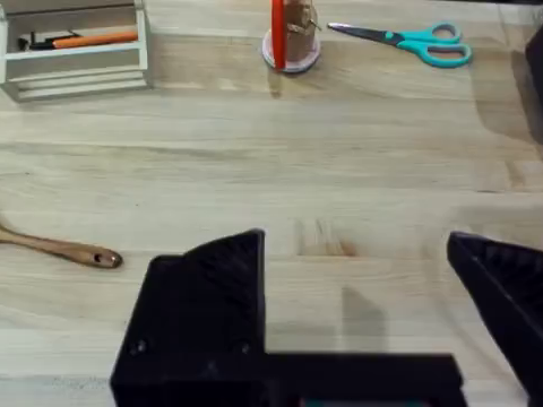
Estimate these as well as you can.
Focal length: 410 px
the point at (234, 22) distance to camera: 61.2 cm.
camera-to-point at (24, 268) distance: 47.5 cm.
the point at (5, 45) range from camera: 52.9 cm.
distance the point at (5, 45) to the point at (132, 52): 16.2 cm.
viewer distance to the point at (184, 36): 59.9 cm.
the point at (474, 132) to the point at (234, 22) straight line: 37.7 cm.
